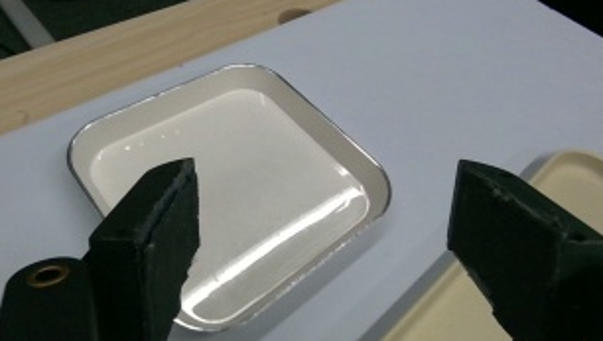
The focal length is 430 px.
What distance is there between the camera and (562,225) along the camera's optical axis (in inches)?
2.87

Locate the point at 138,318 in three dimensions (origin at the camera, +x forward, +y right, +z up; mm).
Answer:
(69, -27, -24)

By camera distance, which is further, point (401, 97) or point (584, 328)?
point (401, 97)

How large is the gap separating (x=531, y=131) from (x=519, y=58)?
101 mm

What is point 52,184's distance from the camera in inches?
9.80

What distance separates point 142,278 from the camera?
2.67 inches

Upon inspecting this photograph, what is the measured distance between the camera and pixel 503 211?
0.277ft

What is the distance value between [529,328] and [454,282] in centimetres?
18.3

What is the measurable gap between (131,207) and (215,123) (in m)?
0.227

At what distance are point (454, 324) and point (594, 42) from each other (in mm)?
385

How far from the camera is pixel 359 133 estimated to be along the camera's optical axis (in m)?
0.318

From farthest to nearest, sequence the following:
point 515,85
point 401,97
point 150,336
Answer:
point 515,85 → point 401,97 → point 150,336

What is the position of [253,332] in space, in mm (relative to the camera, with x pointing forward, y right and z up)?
(220, -25, -83)

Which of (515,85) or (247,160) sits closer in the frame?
(247,160)

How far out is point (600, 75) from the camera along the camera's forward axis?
0.419 m

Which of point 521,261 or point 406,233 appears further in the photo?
point 406,233

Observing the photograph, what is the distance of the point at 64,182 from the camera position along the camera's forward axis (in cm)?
25.1

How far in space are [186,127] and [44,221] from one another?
104 millimetres

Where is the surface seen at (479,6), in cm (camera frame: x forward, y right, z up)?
(46.2, 19.2, 17.7)

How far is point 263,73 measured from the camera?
31.4 centimetres

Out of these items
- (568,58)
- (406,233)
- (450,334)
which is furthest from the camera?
(568,58)

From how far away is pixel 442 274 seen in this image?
0.792 ft

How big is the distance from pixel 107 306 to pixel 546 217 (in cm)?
7.5
